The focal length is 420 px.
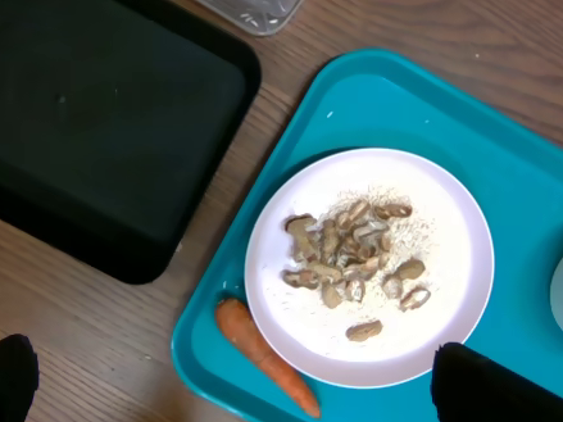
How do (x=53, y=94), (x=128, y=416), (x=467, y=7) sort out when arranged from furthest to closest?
(x=128, y=416) → (x=467, y=7) → (x=53, y=94)

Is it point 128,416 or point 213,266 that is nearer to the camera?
point 213,266

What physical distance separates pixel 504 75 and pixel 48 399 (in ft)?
1.483

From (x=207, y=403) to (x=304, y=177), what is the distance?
20.7 centimetres

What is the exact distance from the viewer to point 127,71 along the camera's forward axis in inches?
11.89

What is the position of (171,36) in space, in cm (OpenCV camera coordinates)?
(-8.2, -12.9, 30.2)

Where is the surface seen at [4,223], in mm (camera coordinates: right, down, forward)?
(-223, 10, 312)

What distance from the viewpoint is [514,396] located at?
74mm

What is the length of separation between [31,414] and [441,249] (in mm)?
368

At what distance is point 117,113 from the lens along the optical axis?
30.5 cm

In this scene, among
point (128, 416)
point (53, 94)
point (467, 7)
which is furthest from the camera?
point (128, 416)

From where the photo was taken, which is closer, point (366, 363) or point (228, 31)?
point (228, 31)

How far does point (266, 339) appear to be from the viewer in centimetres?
31.7

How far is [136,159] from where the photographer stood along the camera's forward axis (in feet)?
1.021

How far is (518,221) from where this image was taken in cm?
34.6

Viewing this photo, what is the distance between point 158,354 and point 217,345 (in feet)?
0.166

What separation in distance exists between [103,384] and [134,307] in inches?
2.93

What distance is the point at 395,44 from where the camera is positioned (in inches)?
12.64

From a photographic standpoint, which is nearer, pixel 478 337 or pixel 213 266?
pixel 213 266

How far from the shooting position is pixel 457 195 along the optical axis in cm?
32.2

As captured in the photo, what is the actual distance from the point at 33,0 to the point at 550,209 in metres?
0.426

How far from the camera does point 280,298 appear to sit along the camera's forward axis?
332 mm

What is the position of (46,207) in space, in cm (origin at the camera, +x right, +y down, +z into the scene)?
(-18.5, -0.3, 31.0)
